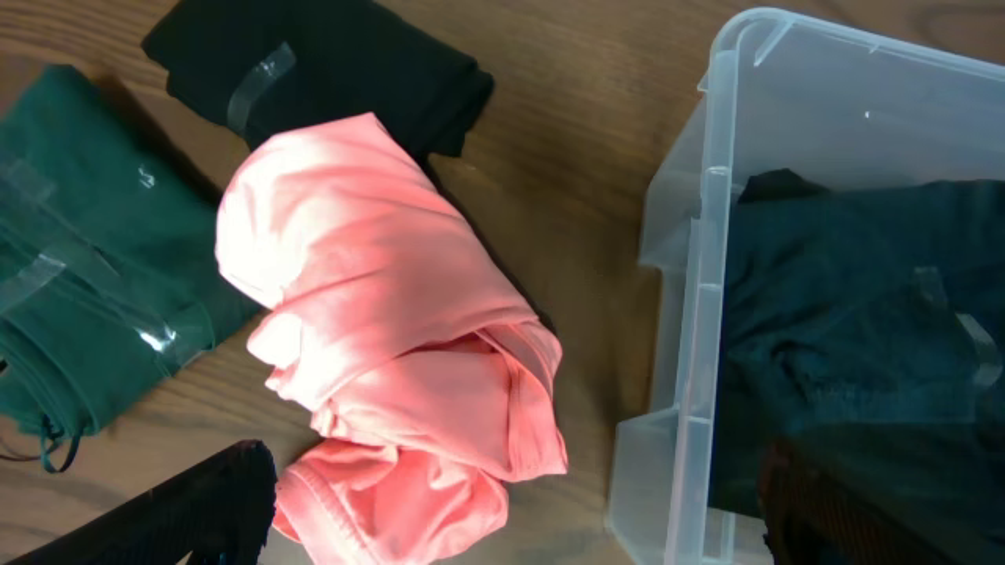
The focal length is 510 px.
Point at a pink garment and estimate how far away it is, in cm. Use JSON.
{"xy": [413, 352], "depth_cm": 24.9}
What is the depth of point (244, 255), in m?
0.264
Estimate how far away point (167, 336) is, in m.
0.261
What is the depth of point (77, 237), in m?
0.261
